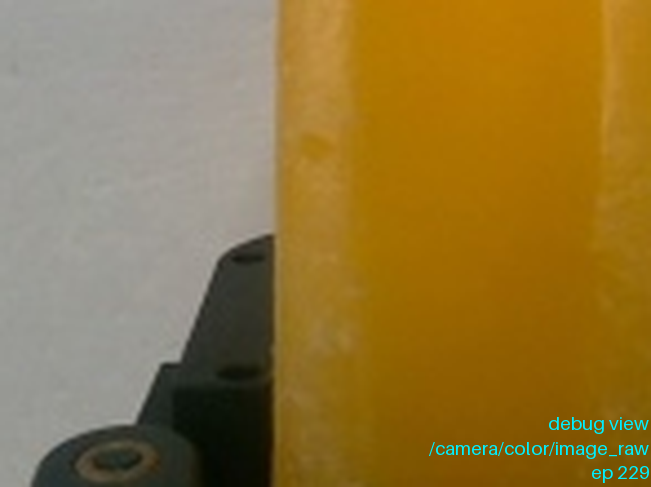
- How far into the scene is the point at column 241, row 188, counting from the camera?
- 5.3 inches
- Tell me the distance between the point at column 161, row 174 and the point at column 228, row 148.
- 0.4 inches
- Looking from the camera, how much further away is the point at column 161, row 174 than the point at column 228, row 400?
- 2.1 inches
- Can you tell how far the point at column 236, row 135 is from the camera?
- 5.3 inches
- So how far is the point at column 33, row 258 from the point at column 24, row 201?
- 0.3 inches
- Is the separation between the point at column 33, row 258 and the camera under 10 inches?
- yes
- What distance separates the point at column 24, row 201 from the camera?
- 5.3 inches
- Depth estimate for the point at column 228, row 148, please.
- 5.3 inches
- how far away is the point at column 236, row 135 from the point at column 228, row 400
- 2.4 inches
